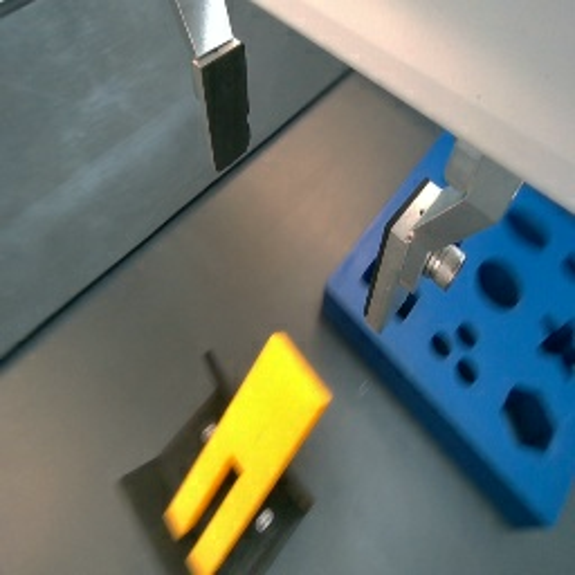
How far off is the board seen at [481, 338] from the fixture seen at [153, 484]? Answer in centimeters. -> 30.8 cm
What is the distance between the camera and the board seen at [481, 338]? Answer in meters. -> 0.318 m
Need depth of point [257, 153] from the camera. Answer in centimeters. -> 46.4 cm
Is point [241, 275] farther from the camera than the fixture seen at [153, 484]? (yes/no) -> Yes
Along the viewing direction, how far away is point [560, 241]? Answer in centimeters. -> 35.8 cm
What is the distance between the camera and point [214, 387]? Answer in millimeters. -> 350 mm
